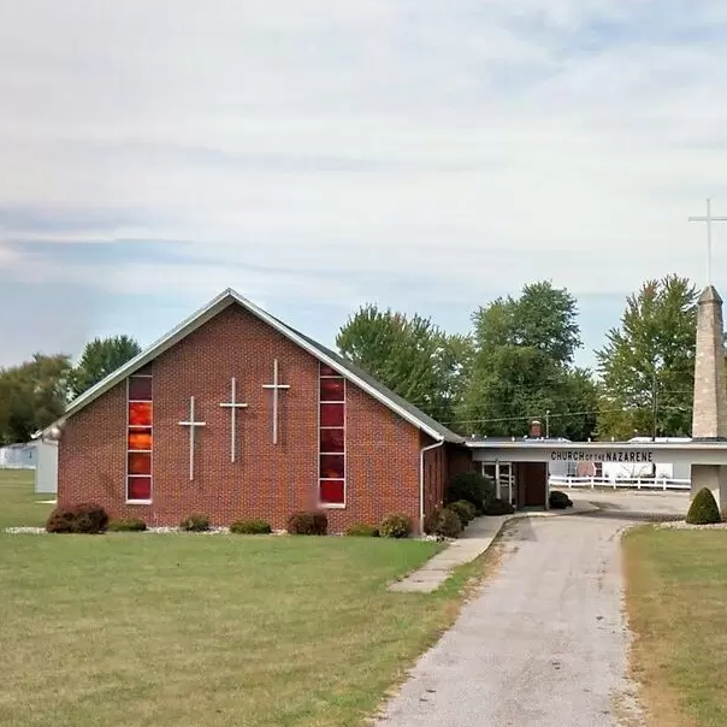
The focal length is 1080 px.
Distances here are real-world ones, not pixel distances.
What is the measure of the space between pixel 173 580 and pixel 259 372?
14287 millimetres

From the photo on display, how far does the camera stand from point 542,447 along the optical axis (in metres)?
40.8

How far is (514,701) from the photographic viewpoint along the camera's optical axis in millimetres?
10772

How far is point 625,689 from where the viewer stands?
1156 cm

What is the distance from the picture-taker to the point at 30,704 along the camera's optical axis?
10552mm

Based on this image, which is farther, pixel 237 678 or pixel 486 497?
pixel 486 497

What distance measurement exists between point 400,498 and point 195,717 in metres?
23.2

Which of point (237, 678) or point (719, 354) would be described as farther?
point (719, 354)

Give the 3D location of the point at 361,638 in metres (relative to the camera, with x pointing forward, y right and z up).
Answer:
(14.46, -0.02, -3.69)

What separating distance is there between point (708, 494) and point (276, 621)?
86.1 ft

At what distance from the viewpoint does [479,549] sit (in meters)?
28.6

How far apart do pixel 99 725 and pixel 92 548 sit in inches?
715

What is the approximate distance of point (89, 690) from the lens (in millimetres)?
11163

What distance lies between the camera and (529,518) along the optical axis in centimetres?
4113

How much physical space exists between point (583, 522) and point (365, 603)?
2261cm

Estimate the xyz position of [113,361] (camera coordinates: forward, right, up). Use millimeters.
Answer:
(55638, -12765, 81)

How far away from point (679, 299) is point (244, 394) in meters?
51.5

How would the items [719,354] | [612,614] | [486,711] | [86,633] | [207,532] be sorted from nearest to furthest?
[486,711] → [86,633] → [612,614] → [207,532] → [719,354]

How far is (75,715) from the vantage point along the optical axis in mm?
10092

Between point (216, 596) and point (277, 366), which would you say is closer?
point (216, 596)

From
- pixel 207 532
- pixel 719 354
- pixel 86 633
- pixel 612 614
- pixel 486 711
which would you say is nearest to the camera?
pixel 486 711

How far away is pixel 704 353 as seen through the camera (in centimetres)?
4205

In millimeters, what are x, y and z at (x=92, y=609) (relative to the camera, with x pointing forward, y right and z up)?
(16840, -4215, -3826)
